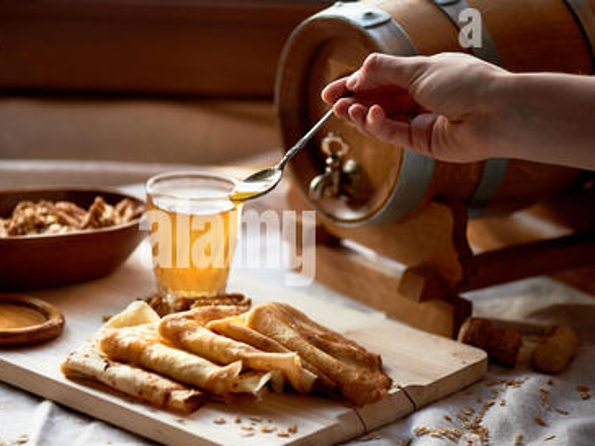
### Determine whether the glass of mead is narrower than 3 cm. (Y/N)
N.

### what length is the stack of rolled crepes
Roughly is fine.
About 20 cm.

